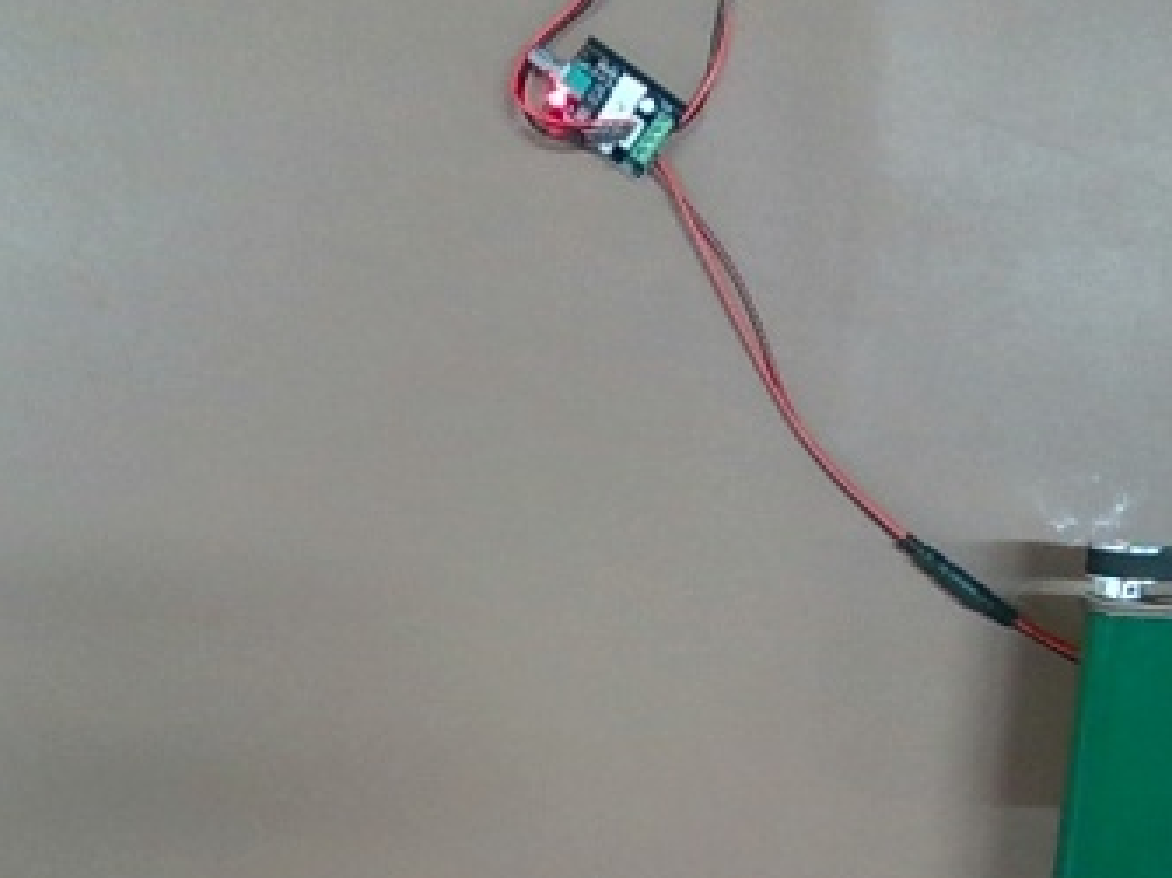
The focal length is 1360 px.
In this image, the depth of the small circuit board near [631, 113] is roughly 547 millimeters.
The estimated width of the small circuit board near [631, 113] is 48 millimeters.
